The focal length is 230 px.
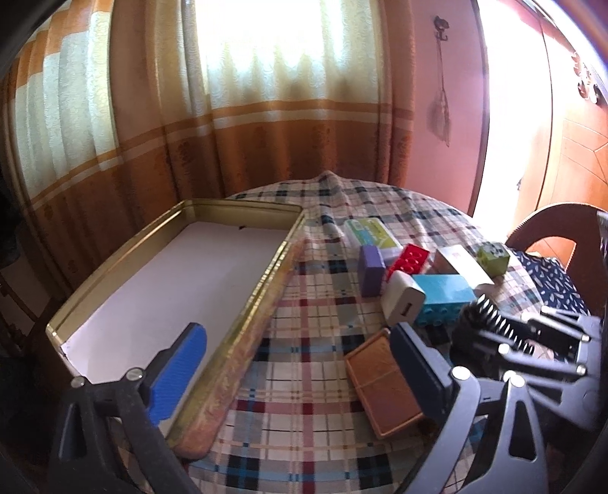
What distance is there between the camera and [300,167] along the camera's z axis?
70.1 cm

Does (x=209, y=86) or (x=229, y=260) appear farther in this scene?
(x=209, y=86)

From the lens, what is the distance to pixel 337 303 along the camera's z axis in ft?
0.741

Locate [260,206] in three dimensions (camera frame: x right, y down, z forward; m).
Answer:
(-0.049, -0.071, 0.304)

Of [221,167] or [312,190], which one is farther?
[221,167]

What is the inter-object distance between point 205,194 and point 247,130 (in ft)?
0.833

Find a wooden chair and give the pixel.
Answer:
(551, 224)

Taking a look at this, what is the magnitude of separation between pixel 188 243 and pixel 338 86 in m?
0.664

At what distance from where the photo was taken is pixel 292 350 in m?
0.186

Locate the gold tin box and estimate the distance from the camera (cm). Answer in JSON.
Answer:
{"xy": [266, 277], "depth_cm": 18.1}

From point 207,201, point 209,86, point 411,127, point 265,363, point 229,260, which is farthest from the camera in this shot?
point 411,127

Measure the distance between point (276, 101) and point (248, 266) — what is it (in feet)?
1.793

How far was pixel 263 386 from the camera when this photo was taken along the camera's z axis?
6.23 inches

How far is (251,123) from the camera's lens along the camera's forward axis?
23.97 inches

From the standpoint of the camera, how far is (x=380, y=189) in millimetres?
433

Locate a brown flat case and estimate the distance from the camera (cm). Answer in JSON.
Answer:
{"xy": [384, 384], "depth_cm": 13.3}

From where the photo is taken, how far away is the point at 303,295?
0.780 feet

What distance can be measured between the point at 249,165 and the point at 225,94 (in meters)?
0.248

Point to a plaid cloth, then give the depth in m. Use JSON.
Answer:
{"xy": [315, 304], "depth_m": 0.227}

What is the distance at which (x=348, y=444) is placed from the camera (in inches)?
4.53

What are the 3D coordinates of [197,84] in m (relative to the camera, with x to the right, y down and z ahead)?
(-0.296, -0.516, 0.492)
